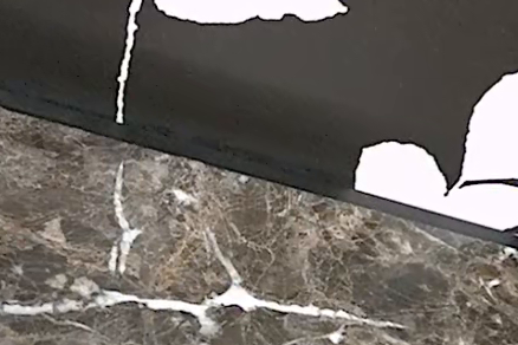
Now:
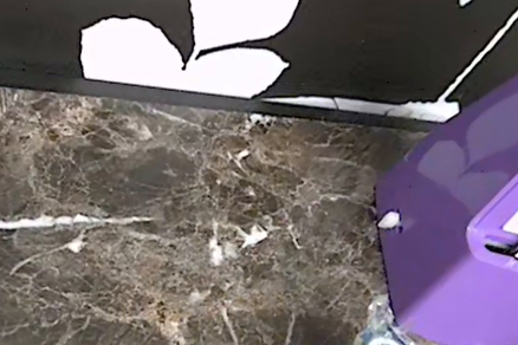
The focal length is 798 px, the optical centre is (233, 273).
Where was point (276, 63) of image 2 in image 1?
out of view
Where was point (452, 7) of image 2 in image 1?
out of view
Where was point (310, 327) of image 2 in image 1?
out of view
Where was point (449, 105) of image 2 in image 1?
out of view
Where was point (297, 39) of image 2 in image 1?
out of view
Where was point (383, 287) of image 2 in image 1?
out of view
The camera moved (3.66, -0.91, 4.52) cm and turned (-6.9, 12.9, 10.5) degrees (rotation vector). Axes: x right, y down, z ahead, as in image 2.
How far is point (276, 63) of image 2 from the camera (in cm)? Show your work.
In image 1: out of view, so can't triangulate
Depth: about 52.4 cm
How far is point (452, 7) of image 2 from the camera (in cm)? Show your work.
In image 1: out of view, so can't triangulate
Depth: about 52.1 cm
